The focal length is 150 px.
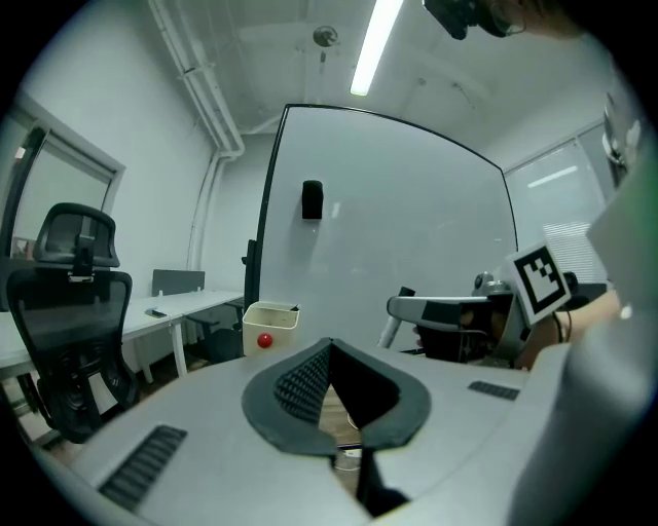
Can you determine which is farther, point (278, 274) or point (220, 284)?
point (220, 284)

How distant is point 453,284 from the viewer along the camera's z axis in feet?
1.469

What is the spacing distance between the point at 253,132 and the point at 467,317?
2947mm

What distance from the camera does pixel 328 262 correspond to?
0.414 m

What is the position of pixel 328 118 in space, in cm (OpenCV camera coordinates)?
(0.1, -53.1, 44.7)

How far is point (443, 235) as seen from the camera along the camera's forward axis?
17.85 inches

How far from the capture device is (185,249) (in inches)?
61.23

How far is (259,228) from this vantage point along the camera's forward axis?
1.335ft

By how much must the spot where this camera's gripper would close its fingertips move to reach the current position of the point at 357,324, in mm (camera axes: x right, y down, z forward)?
(73, 117, 301)

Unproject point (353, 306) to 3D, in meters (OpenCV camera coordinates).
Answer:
(0.068, 0.120, 0.413)

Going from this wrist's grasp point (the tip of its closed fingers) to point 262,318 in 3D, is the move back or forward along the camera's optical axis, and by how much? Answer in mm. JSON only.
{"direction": "forward", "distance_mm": 232}

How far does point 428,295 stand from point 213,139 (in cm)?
284.2

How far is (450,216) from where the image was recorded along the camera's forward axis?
0.463 metres

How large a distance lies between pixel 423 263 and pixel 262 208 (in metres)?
0.508

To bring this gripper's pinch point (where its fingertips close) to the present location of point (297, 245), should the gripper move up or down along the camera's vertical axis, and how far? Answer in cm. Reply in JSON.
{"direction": "up", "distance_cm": 10.2}

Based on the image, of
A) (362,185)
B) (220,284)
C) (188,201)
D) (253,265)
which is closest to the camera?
(253,265)

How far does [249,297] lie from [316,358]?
1.203 ft

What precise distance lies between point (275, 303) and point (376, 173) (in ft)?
1.634

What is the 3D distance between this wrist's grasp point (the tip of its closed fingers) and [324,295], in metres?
0.301

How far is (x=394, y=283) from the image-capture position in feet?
1.399

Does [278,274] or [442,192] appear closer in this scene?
[278,274]

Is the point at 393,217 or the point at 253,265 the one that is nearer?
the point at 253,265

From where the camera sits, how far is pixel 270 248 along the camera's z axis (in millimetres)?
407

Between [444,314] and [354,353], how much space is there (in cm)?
10.1

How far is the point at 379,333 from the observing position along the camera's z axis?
0.415 metres

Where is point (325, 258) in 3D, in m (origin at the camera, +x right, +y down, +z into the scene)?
(-0.008, -0.013, 0.415)

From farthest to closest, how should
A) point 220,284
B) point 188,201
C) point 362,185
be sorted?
point 220,284, point 188,201, point 362,185
